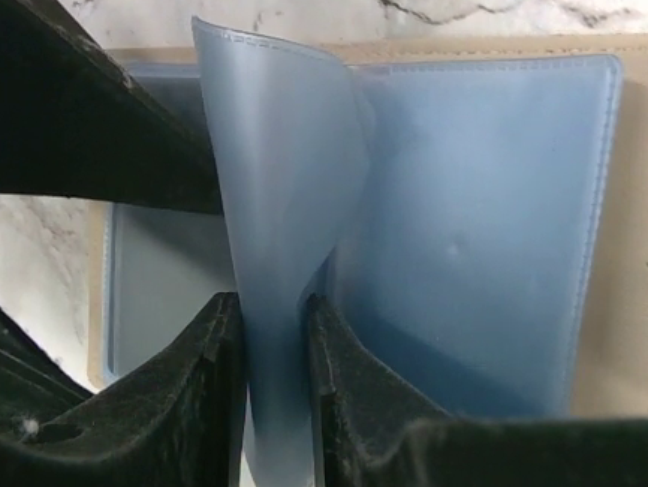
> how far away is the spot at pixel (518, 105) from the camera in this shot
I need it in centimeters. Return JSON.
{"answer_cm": 11.9}
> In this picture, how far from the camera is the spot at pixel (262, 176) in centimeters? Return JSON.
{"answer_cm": 12.4}
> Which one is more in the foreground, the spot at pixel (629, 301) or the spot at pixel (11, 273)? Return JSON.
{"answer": "spot at pixel (629, 301)"}
